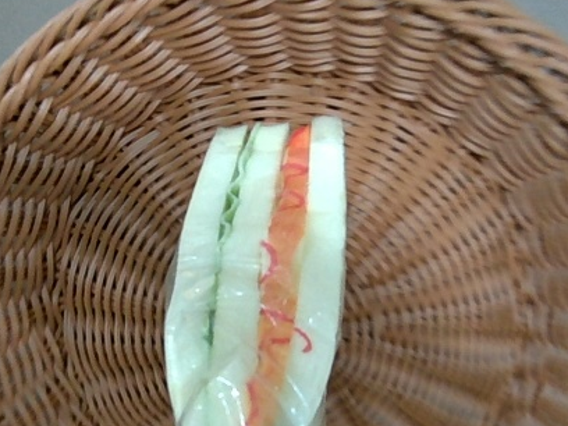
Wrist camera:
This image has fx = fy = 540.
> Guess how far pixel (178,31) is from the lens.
20.7 centimetres
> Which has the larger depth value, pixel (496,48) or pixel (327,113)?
Pixel (327,113)
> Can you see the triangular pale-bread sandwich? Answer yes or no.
Yes
